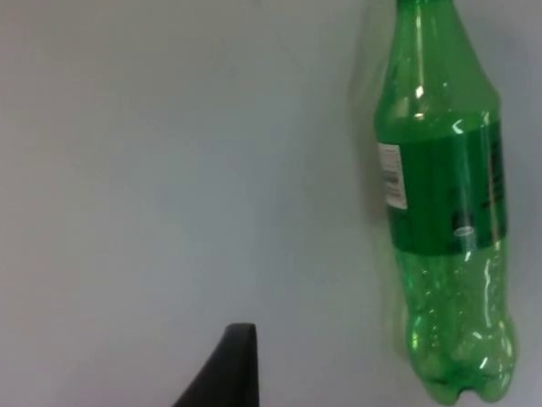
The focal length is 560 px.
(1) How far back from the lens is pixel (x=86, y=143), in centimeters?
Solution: Approximately 25.9 cm.
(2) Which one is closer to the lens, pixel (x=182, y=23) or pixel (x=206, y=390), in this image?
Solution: Pixel (x=206, y=390).
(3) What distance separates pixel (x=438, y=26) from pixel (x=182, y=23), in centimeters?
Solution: Approximately 12.1 cm.
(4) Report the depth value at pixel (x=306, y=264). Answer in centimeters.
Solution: Approximately 31.2 cm.
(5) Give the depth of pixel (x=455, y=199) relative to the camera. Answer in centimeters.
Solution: Approximately 26.5 cm.
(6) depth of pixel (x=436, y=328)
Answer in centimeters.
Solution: Approximately 30.2 cm.
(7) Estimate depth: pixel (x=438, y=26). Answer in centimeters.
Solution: Approximately 26.7 cm.
